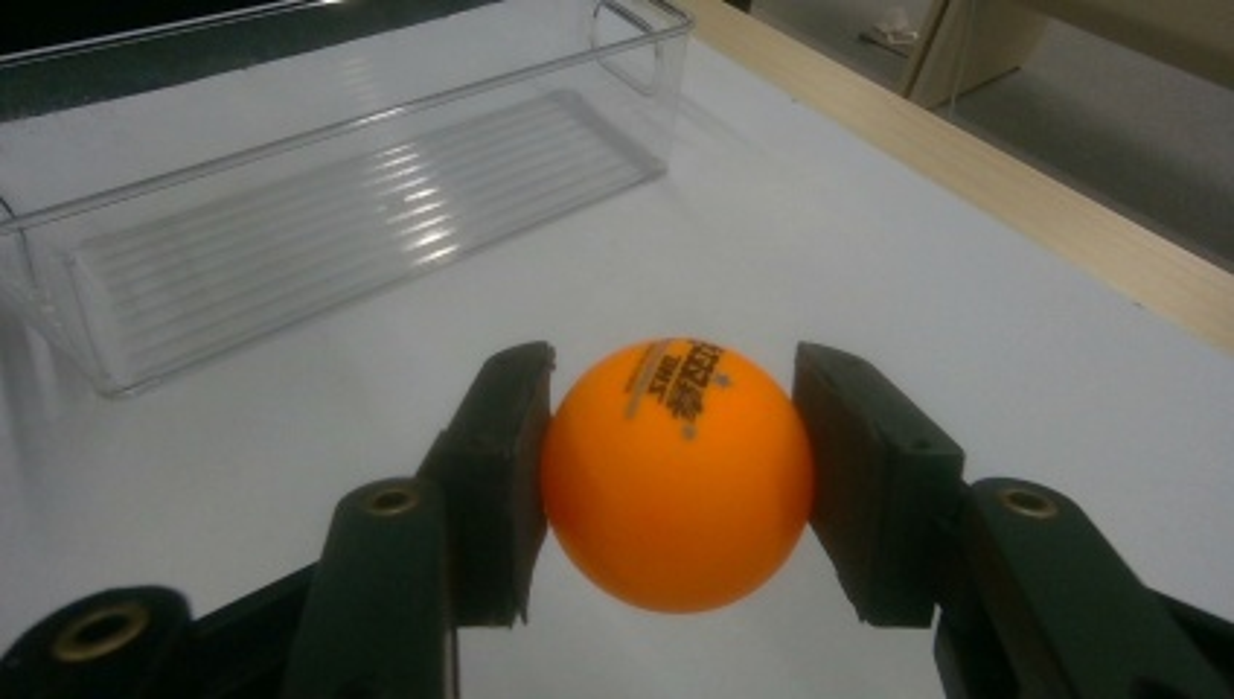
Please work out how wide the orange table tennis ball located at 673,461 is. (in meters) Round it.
0.03m
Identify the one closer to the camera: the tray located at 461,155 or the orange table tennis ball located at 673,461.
The orange table tennis ball
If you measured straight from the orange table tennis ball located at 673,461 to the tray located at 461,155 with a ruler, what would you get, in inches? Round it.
11in
